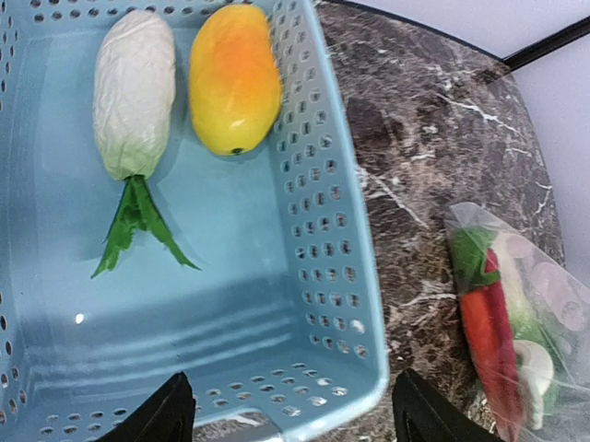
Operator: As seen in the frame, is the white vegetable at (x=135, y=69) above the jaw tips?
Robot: Yes
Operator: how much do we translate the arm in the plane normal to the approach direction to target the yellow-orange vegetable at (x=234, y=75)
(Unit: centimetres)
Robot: 3.5 cm left / 9.6 cm up
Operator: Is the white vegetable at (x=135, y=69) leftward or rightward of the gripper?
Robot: Left
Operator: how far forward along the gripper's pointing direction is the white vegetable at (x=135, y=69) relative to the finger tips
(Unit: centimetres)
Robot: 11.2 cm
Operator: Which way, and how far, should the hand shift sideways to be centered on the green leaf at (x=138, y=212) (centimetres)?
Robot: 8.8 cm left
